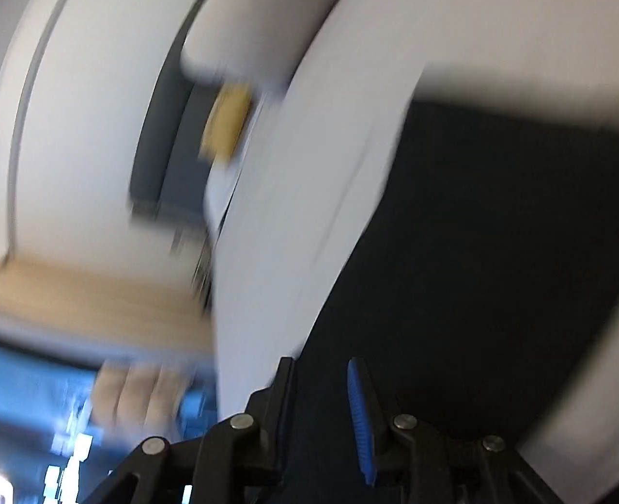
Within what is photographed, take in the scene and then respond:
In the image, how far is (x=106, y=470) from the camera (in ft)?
3.053

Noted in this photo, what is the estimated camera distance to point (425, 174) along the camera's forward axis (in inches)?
7.52

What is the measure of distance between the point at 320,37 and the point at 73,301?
84.22 inches

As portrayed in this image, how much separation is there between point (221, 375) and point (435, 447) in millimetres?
753

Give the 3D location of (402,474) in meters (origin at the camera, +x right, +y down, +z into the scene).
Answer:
(0.025, 0.058, 0.059)

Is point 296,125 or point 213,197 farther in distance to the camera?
point 213,197

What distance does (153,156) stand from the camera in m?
1.694

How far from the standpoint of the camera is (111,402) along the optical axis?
1053mm

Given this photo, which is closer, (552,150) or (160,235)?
(552,150)

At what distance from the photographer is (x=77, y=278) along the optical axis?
69.70 inches

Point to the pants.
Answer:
[488,243]

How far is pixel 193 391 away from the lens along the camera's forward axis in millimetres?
1267

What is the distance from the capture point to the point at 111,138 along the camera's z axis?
5.217 feet

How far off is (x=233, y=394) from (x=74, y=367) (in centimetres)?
177.2

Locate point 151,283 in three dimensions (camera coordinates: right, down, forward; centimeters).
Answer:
(-126.7, 22.0, 210.8)

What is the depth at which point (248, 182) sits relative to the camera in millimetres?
948

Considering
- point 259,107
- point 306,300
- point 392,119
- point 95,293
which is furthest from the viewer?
point 95,293

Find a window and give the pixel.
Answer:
(28, 436)

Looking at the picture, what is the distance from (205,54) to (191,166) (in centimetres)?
116.4
